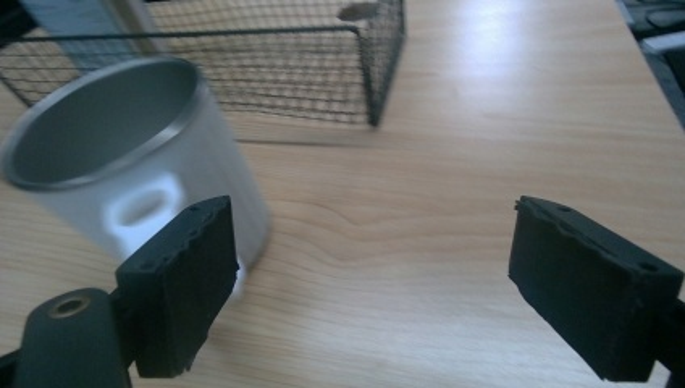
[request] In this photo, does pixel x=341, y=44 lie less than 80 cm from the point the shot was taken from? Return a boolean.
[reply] True
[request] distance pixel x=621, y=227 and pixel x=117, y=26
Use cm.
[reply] 39.7 cm or so.
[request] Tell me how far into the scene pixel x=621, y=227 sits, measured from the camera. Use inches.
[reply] Somewhere near 7.3 in.
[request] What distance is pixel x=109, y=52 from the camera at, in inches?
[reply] Pixel x=109, y=52 sits about 12.2 in away.
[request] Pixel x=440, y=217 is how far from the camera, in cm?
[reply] Somewhere near 20.8 cm.
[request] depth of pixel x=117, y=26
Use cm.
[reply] That's 30.1 cm.
